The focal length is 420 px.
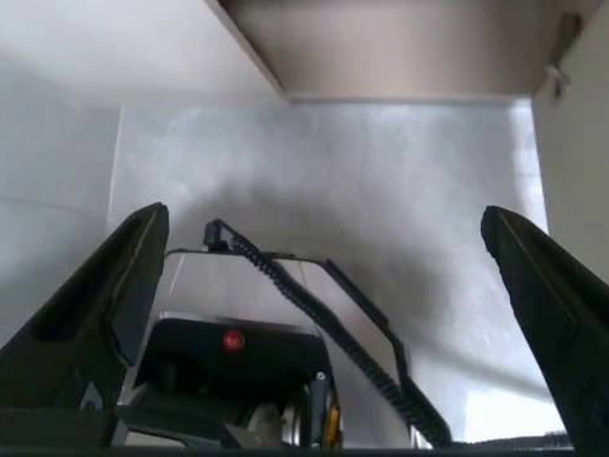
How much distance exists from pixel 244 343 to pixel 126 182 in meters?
0.53

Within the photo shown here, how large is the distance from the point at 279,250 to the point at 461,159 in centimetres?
37.6

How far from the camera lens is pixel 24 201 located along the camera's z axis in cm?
72.4

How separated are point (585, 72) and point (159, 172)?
76.3cm

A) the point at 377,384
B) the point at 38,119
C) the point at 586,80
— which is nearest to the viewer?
the point at 586,80

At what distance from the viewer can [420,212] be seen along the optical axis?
2.496 feet

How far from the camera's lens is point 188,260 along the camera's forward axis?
0.61 m

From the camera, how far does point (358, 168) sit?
79.5 centimetres

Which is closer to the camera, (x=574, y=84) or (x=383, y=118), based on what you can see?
(x=574, y=84)

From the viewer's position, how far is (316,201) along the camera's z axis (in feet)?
2.65

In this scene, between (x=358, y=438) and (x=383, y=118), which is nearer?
(x=358, y=438)

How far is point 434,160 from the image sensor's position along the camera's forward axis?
2.509ft

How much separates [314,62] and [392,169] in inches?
9.55

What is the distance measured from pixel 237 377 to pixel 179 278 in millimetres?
165

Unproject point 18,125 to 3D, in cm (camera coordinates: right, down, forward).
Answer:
(-48.6, -17.6, 69.6)

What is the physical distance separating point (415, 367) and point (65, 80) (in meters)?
0.77

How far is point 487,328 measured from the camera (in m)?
0.71

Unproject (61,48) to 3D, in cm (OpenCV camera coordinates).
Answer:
(-33.3, -24.6, 56.2)

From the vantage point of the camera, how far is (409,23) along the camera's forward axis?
0.64 metres

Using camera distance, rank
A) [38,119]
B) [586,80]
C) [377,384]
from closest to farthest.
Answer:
[586,80] → [377,384] → [38,119]

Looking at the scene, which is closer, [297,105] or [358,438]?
[358,438]

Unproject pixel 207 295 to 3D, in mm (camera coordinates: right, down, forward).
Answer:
(-140, 96, 597)

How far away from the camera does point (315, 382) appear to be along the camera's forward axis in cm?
53.9
